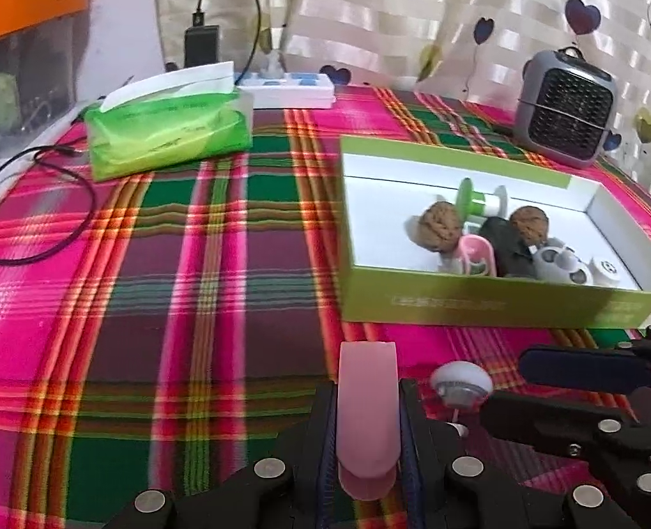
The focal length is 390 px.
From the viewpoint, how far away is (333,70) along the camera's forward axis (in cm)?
49.9

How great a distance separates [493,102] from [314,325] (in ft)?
1.765

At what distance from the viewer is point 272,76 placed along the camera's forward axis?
0.423m

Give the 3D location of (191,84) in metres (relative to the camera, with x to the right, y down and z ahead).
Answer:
(-0.114, -0.150, 0.291)

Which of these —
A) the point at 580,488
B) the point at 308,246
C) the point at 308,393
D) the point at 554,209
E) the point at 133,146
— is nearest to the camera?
the point at 580,488

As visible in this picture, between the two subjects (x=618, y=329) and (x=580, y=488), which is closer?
(x=580, y=488)

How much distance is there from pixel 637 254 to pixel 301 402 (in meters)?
0.277

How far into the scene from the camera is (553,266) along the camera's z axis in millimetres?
209

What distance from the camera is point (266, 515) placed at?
6.6 centimetres

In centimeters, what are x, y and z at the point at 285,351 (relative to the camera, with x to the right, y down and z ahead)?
(-1.8, 3.9, 17.2)

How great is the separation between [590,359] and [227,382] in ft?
0.497

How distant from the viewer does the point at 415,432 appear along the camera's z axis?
3.35 inches

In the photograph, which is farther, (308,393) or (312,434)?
(308,393)

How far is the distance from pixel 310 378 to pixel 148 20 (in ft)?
1.681

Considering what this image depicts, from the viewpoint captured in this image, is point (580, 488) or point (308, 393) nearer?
point (580, 488)

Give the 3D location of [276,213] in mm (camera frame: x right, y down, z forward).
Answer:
(-31, -33, 251)

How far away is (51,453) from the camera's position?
0.118m

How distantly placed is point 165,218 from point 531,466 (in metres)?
0.246

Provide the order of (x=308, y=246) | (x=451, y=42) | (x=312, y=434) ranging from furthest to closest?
1. (x=451, y=42)
2. (x=308, y=246)
3. (x=312, y=434)

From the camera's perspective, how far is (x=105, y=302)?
0.183 metres

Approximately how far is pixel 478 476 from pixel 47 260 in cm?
25.1

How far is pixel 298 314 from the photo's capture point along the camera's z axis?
0.620ft

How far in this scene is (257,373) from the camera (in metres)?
0.162
